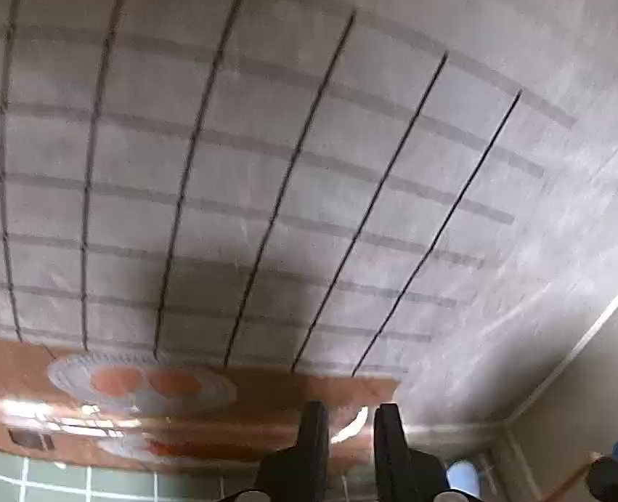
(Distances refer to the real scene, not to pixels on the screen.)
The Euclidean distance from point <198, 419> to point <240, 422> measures 1.1 inches.
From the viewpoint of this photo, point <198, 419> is 10.7 inches away.
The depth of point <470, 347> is 11.0 inches.
